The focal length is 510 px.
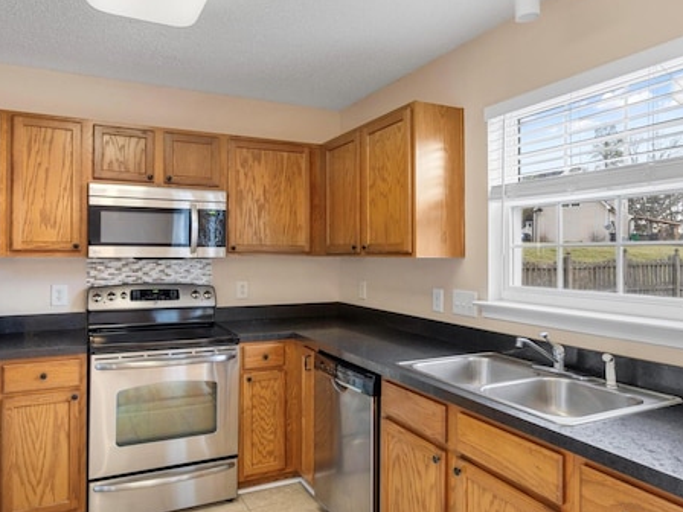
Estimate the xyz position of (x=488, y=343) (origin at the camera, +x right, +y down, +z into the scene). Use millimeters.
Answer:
(694, 414, 2426)

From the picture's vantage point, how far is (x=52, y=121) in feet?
8.75

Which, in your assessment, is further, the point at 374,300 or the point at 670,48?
the point at 374,300

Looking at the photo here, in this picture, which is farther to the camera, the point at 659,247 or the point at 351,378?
the point at 351,378

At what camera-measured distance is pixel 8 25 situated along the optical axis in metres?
2.32

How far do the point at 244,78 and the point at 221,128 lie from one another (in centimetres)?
46

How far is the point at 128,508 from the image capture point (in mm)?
2533

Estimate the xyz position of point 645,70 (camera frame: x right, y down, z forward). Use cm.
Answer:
(108, -66, 183)

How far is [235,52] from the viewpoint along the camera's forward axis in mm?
2684

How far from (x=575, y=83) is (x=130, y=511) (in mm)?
2854

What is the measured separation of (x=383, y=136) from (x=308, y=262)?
4.26 feet

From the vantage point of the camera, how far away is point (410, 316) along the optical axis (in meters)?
3.01

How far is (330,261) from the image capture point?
12.5 feet

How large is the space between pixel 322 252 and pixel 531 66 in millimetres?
1679

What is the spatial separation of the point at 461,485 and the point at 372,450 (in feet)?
1.77

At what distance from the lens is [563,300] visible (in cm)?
220

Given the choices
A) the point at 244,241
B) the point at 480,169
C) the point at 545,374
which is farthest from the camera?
the point at 244,241

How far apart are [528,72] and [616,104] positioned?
436mm

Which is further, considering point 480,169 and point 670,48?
point 480,169

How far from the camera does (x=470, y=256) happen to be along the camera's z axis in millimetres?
2580

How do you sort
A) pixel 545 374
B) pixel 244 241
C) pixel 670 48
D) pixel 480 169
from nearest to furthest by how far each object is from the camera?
pixel 670 48 → pixel 545 374 → pixel 480 169 → pixel 244 241

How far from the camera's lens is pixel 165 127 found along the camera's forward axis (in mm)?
3181

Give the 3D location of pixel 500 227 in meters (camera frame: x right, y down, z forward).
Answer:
(0.77, -0.14, 2.47)
